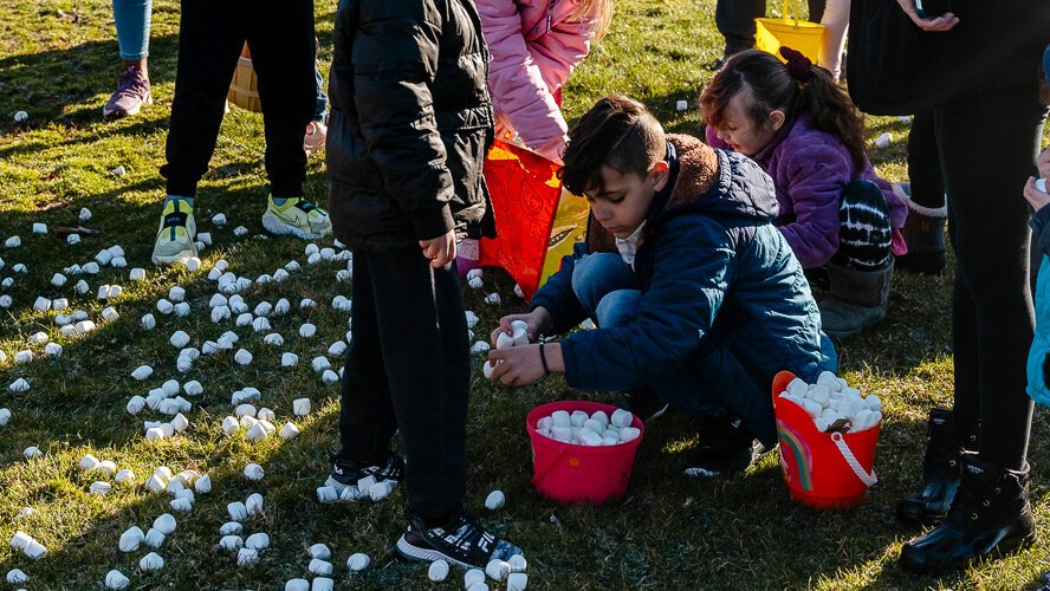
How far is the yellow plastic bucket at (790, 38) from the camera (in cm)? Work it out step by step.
Edge pixels: (756, 32), (826, 46)
True span ≈ 28.9 cm
Span in pixels = √((826 - 756)² + (46 - 32)²) = 71 px
Focal length ≈ 1390 px
Distance = focal length × true span / span in pixels = 1390 × 28.9 / 71 = 565.8 cm
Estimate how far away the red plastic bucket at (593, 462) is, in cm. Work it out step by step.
Edge pixels: (526, 432), (642, 432)
True span ≈ 31.7 cm
Span in pixels = 642 - 526 = 116 px
Distance = focal length × true span / span in pixels = 1390 × 31.7 / 116 = 379.9 cm
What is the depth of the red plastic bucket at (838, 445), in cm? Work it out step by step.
Edge pixels: (826, 373), (826, 509)
True span ≈ 36.3 cm
Span in pixels = 509 - 373 = 136 px
Distance = focal length × true span / span in pixels = 1390 × 36.3 / 136 = 371.0 cm
